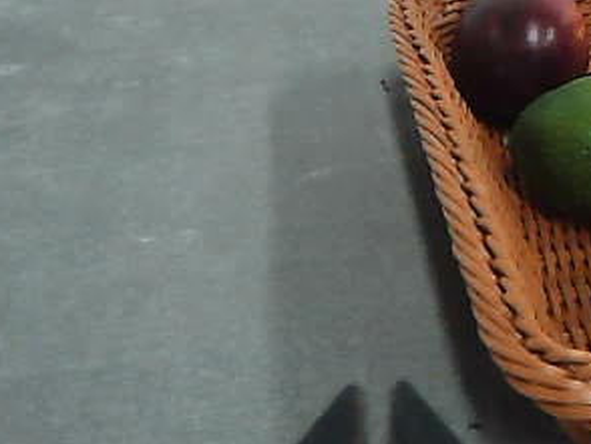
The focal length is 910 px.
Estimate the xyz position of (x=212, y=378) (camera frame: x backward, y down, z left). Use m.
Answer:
(-0.306, 0.052, 0.027)

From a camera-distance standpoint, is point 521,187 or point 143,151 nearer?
point 521,187

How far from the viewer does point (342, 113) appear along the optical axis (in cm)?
45.7

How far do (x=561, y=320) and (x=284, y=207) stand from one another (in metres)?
0.136

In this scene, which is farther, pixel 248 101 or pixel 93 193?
pixel 248 101

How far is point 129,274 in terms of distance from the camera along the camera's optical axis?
1.177 feet

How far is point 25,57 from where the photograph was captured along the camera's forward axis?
0.548 m

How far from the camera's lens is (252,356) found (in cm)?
31.3

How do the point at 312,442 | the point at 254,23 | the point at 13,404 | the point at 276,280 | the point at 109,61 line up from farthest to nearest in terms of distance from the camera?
the point at 254,23, the point at 109,61, the point at 276,280, the point at 13,404, the point at 312,442

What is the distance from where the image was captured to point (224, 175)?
415mm

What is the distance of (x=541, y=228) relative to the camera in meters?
0.338

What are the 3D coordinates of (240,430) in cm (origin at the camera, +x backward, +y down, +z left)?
(-28.5, 6.4, 1.7)

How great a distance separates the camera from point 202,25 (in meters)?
0.572

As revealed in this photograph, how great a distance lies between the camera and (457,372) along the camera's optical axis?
0.296 metres

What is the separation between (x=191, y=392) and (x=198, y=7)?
35.8cm

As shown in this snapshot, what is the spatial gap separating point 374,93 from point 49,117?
167 millimetres

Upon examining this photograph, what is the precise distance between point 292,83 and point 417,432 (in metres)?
0.399

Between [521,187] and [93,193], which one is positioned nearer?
[521,187]

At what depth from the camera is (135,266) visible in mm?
364

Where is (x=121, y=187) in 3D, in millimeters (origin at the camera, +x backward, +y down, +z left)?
(-414, -15, 77)

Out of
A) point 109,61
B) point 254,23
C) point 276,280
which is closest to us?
point 276,280

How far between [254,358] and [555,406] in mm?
129

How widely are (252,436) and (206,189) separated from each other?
5.85 inches
